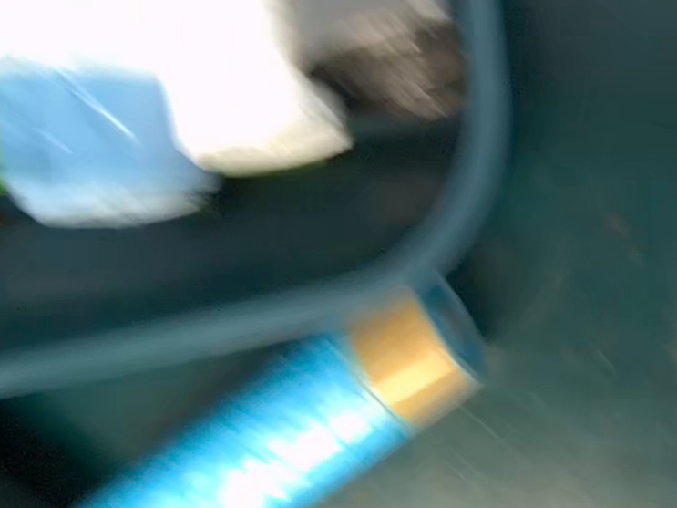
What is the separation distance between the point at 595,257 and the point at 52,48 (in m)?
0.168

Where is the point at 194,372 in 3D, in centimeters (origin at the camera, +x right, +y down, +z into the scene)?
(-5.2, 4.4, 26.9)

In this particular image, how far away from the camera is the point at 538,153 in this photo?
0.214 metres

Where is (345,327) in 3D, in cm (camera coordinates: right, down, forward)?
(0.4, 2.2, 20.1)

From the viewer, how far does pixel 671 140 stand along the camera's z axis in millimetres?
194

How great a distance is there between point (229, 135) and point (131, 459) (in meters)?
0.154

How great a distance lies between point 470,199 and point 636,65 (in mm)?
100

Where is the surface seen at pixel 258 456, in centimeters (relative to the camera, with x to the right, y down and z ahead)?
(-2.3, 6.1, 21.3)

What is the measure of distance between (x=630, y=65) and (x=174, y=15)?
0.469 feet

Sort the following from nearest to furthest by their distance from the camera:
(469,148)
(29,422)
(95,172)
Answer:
(469,148) → (95,172) → (29,422)

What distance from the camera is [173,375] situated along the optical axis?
0.893ft

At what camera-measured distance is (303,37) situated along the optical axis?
166mm

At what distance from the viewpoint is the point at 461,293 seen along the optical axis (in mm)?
224

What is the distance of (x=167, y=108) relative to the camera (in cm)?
18.6

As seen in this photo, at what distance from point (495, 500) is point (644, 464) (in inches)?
2.22

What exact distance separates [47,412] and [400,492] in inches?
5.93

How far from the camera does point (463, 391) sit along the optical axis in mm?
224

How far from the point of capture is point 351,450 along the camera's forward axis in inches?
8.00

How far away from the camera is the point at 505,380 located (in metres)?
0.217

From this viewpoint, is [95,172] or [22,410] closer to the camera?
[95,172]

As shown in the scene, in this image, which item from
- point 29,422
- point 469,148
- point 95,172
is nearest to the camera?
point 469,148

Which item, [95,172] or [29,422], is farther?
[29,422]
